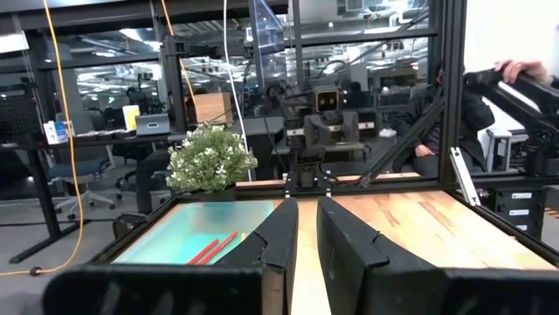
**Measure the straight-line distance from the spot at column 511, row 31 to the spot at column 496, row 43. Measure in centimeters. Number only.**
12.6

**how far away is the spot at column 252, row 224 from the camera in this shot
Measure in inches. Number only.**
24.2

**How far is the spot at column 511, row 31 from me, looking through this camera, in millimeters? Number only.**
2218

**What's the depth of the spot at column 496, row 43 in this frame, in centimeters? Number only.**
225.3

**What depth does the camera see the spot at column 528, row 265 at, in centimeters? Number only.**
40.8

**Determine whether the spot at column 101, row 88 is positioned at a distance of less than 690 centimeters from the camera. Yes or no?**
yes

